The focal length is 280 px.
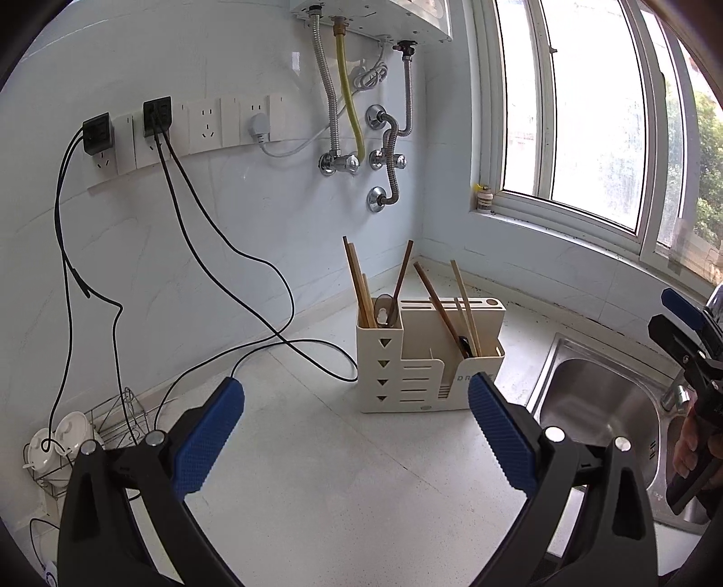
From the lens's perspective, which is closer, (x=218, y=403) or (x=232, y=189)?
(x=218, y=403)

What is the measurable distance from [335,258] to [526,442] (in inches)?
23.35

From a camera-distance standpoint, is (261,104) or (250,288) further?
(250,288)

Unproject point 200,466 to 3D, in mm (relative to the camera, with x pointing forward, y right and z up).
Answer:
(66, -50, -52)

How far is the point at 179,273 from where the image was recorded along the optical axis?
15.28 inches

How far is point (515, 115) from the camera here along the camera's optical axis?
1.812 ft

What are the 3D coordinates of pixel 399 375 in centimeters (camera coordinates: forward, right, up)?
(36.9, 5.7, -9.9)

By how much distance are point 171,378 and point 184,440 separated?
1.583 ft

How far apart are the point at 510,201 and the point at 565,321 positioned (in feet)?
1.20

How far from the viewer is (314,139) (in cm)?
46.7

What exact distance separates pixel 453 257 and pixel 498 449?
78.9 cm

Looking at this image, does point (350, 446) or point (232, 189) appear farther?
point (232, 189)

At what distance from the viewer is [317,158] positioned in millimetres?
490

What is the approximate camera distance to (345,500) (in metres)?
0.29

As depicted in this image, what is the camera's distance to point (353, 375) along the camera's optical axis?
496 mm

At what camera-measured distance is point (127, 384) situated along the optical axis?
35.8cm

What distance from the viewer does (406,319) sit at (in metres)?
0.37

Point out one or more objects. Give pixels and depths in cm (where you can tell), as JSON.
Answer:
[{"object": "spoon", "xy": [393, 303], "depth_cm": 38.9}, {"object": "cream utensil holder", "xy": [425, 361], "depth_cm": 35.4}, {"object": "steel sink", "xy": [597, 407]}, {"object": "wire rack", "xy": [104, 416]}]
